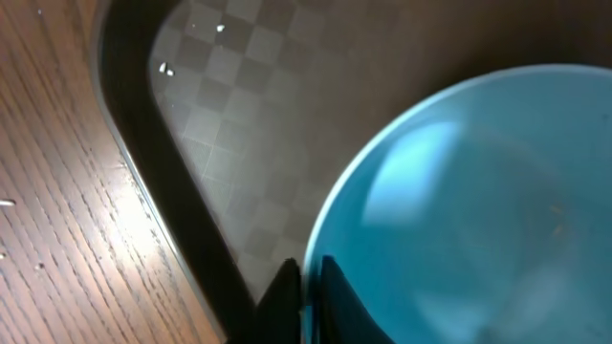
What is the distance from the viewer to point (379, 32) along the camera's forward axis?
11.7cm

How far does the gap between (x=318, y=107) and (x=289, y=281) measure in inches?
2.75

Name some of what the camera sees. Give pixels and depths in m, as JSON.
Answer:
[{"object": "light blue bowl", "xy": [459, 210], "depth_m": 0.121}]

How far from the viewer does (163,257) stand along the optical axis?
0.134 m

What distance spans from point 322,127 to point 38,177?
0.400 ft

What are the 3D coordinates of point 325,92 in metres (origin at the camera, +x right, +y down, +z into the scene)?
(0.009, -0.031, 0.121)

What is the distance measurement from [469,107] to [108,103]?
0.423 feet

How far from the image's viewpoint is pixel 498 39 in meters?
0.117

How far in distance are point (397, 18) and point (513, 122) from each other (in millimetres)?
56

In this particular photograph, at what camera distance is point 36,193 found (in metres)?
0.131

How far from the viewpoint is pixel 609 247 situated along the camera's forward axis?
4.34 inches

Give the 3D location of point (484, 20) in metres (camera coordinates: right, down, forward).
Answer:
(0.068, -0.057, 0.116)

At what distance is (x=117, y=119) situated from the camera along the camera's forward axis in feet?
0.381

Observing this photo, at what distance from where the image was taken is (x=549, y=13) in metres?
0.115

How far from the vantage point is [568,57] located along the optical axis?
11.7 cm
